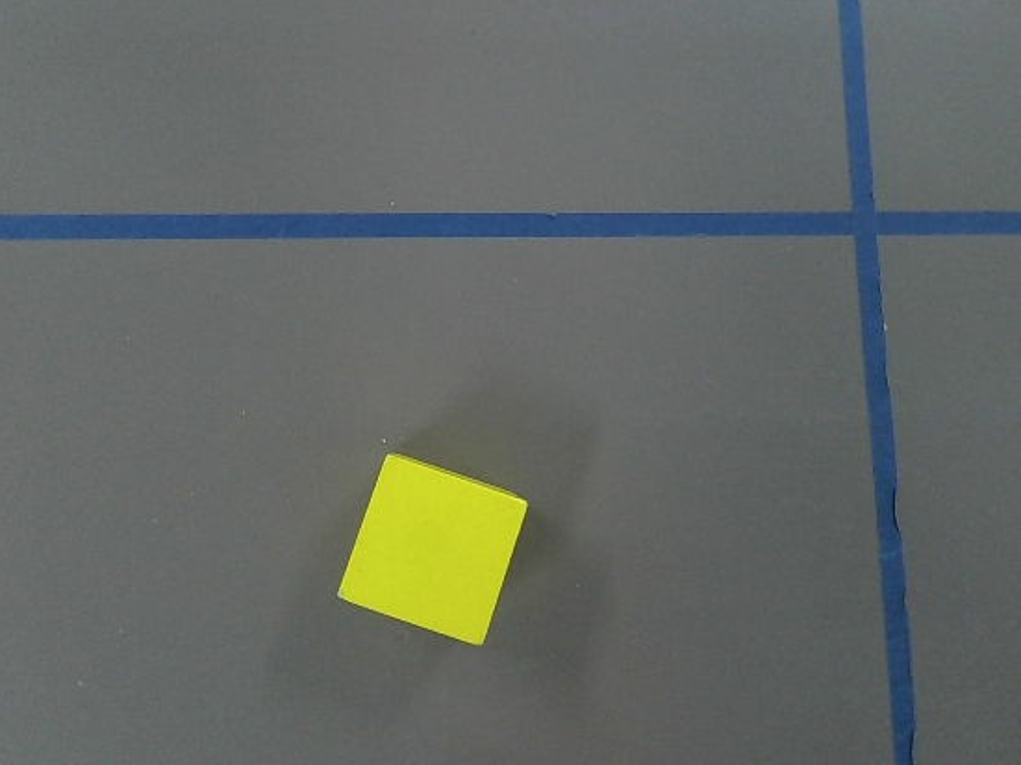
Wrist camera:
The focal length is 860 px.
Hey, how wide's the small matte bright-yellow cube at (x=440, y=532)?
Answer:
Approx. 50mm
